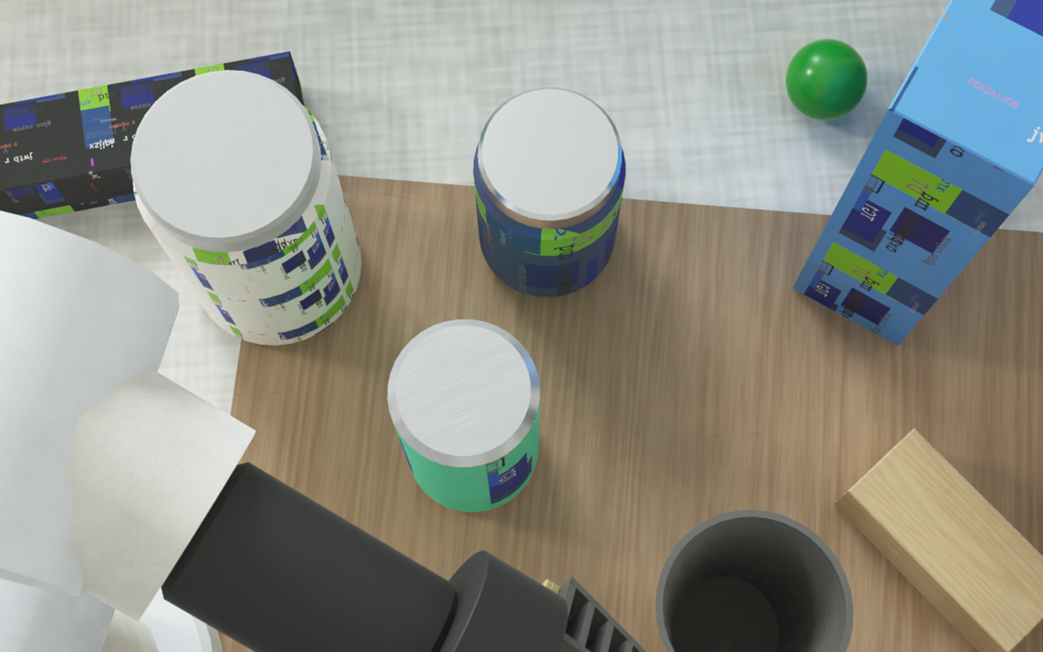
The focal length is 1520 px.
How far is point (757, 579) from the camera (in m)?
0.735
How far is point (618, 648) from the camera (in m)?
0.507
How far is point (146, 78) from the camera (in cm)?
78.4
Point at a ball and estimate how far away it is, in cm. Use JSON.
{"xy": [826, 79], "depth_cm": 78.5}
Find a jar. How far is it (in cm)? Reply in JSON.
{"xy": [248, 205], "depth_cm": 64.7}
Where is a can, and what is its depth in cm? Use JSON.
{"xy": [467, 413], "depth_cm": 65.1}
